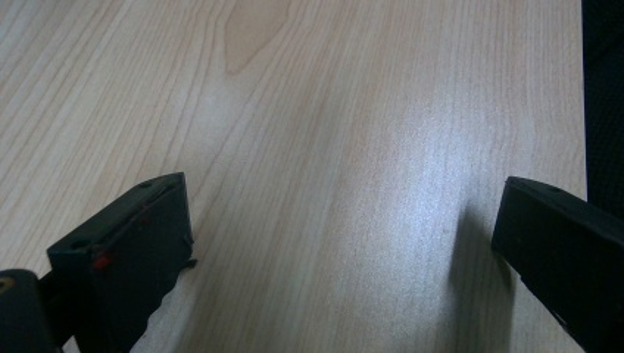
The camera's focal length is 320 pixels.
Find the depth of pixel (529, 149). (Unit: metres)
approx. 0.110 metres
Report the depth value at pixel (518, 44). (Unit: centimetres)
approx. 12.6 centimetres
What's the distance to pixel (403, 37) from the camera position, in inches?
approx. 5.0 inches
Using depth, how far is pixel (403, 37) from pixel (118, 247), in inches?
approx. 4.7 inches
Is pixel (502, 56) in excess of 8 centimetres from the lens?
yes
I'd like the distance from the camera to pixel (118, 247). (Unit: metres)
approx. 0.062 metres
